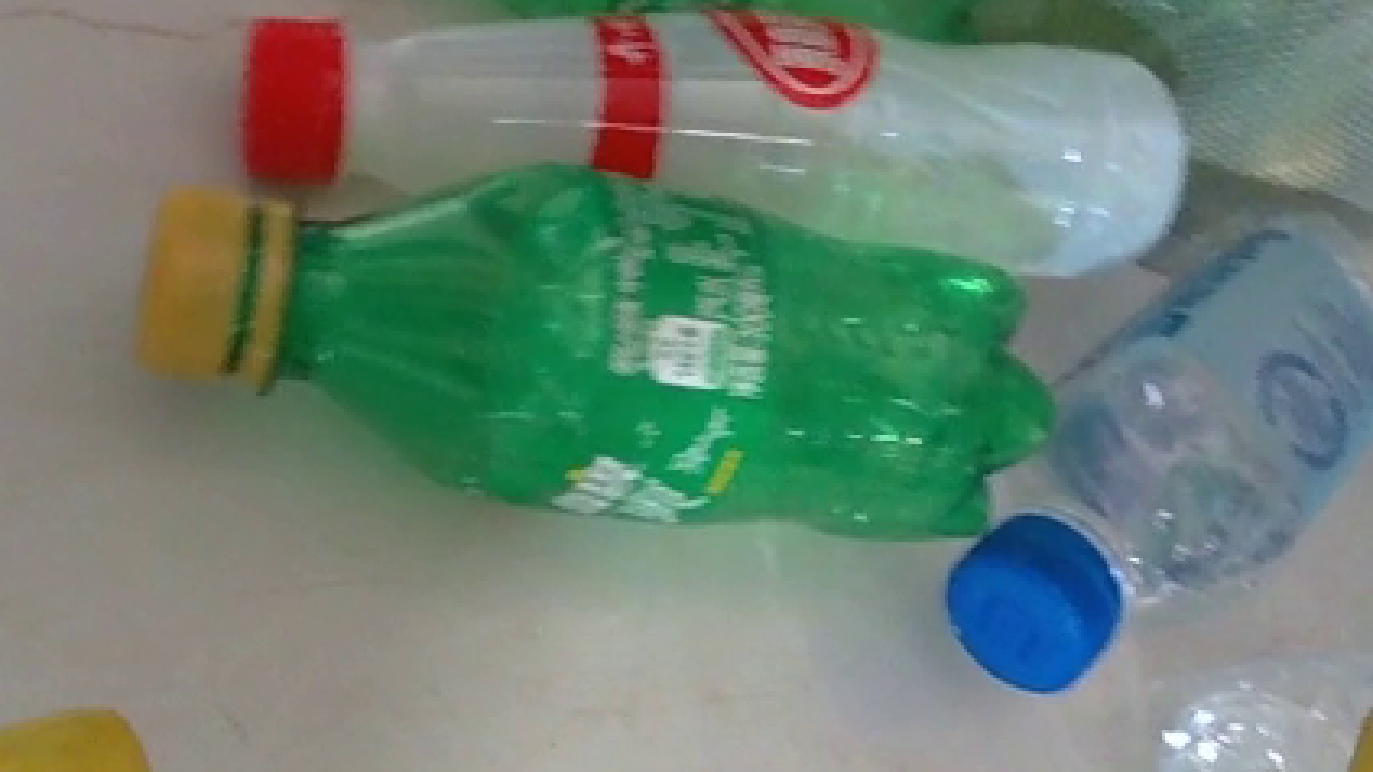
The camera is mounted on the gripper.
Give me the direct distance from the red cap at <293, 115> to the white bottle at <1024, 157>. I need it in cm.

Approximately 15.0cm.

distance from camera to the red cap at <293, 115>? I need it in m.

The red cap at <293, 115> sits about 0.229m away.

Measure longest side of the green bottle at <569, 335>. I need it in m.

Estimated 0.160m.

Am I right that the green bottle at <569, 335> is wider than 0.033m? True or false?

true

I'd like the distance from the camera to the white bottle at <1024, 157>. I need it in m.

Roughly 0.277m from the viewpoint.

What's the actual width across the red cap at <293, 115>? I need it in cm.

Something like 1.7cm.

